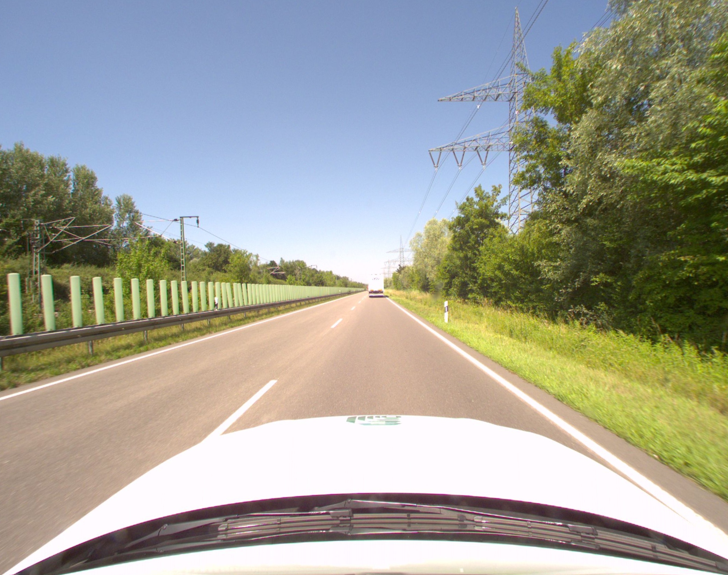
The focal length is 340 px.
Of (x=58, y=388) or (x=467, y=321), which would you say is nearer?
(x=58, y=388)

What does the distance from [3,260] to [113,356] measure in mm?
5666

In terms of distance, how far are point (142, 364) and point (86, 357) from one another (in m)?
1.56

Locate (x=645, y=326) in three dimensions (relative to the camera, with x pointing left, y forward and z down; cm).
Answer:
(-758, 895, 103)

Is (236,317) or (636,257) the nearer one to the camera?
(636,257)

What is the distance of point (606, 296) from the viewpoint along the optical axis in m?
10.5

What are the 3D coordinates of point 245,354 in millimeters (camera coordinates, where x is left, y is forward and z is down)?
(2887, 8280, 1607)

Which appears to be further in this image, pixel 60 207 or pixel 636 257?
pixel 60 207

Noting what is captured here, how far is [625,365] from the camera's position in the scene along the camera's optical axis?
5.91 m

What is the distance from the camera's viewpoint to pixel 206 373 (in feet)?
20.9

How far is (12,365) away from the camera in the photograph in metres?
6.59

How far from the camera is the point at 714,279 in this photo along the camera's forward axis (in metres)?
6.88

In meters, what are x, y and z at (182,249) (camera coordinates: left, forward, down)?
(15.58, 29.27, -3.19)

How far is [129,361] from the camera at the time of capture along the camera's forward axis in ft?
25.5

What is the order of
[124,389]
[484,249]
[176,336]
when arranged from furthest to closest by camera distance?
[484,249]
[176,336]
[124,389]

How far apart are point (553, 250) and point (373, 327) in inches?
295

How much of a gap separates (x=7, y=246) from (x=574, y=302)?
19096 millimetres

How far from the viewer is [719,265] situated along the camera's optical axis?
6777 millimetres

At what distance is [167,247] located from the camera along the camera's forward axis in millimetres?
66194

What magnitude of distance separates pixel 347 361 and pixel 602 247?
8.85 m

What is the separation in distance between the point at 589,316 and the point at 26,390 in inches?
592

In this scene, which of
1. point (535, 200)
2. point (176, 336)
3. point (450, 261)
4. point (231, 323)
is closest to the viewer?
point (176, 336)

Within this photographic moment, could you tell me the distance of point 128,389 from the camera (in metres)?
5.51
